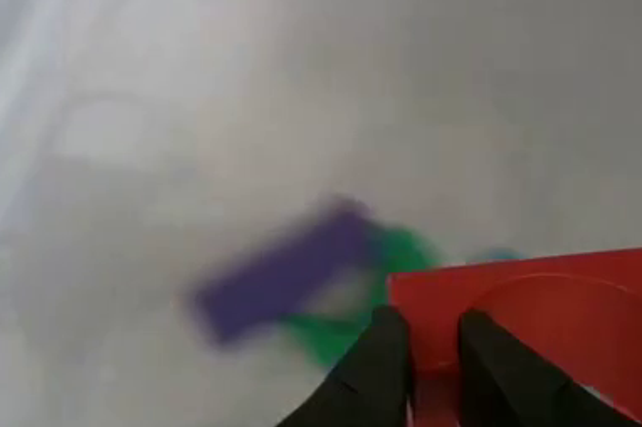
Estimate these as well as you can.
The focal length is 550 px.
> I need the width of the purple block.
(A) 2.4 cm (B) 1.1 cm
A
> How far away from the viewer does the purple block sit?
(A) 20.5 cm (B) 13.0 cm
A
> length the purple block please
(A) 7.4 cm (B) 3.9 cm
A
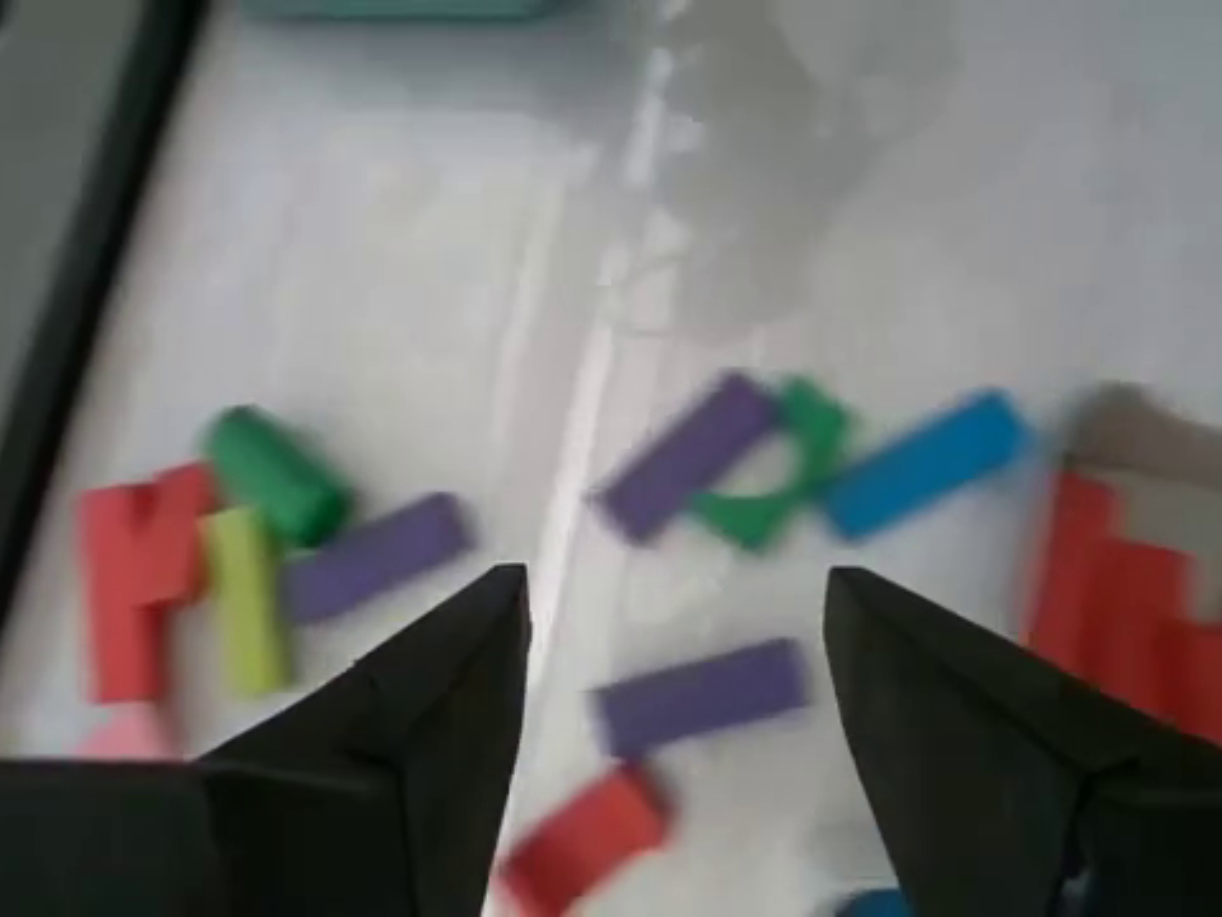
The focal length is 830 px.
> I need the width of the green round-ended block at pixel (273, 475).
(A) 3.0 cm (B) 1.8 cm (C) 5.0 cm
A
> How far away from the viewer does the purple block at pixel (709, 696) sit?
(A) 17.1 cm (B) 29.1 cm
B
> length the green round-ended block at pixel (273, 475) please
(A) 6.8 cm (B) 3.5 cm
A
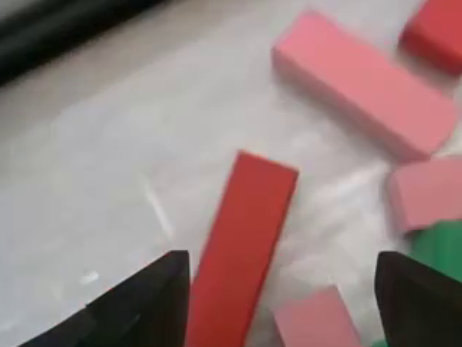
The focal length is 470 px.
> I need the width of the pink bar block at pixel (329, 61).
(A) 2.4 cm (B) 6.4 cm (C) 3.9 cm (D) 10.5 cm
A
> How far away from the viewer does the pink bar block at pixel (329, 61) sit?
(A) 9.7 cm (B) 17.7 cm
B
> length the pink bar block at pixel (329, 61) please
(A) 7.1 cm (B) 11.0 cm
A
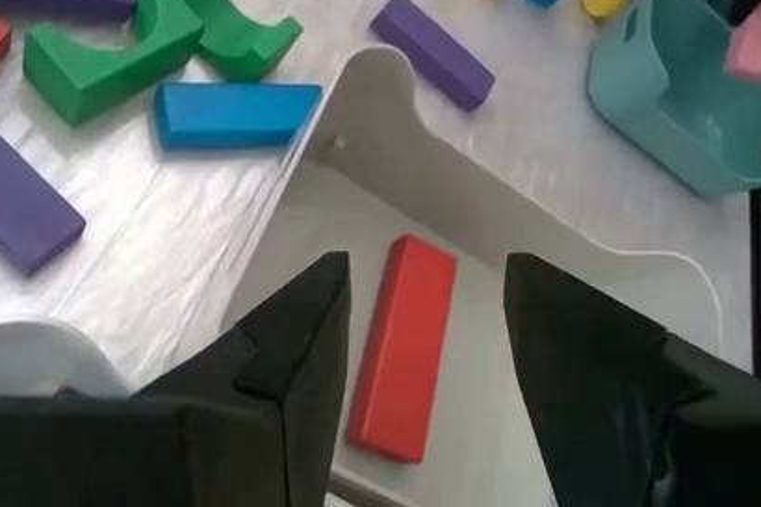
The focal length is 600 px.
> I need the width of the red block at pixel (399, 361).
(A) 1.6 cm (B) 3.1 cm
B
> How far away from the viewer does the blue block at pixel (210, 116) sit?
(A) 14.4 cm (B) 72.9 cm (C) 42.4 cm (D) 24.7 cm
D
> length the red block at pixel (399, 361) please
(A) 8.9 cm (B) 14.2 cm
A
